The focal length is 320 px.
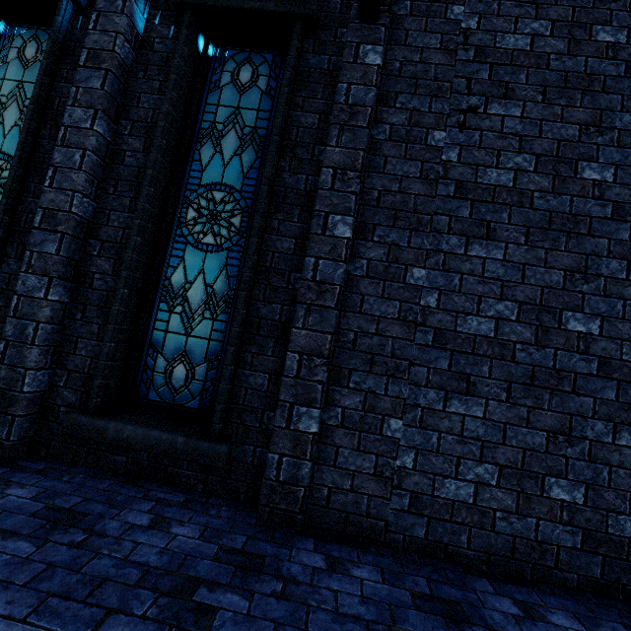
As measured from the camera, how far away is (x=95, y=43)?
3635 mm

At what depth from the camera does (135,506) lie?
2.83m

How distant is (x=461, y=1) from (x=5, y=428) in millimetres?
6624

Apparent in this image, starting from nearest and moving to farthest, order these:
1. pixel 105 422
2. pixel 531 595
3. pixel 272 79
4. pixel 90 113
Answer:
pixel 531 595 < pixel 105 422 < pixel 90 113 < pixel 272 79

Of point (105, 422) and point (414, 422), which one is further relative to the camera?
point (105, 422)

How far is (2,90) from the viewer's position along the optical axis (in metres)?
4.24

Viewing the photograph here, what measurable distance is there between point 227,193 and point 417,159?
2231 mm

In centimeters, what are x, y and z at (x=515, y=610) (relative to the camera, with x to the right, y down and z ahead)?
(151, 224, 239)

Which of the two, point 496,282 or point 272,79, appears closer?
point 496,282

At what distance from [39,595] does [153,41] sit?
5.44 meters

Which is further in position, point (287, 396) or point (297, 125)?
point (297, 125)

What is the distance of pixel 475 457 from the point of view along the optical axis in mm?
2949

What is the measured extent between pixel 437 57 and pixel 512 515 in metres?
4.68

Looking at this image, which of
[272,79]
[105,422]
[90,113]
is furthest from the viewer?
[272,79]

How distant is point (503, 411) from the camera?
2979mm

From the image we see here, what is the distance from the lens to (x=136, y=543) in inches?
93.4

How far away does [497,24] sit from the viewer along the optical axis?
11.2ft

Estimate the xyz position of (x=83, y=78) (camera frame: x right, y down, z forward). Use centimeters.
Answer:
(-264, -270, 359)

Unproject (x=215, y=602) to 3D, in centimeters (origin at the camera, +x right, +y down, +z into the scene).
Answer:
(-63, 181, 198)

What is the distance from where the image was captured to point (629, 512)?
2.82 metres

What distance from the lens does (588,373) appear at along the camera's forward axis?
9.75 feet

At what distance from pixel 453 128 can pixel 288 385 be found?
3168 mm

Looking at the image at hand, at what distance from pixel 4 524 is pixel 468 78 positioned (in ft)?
18.9
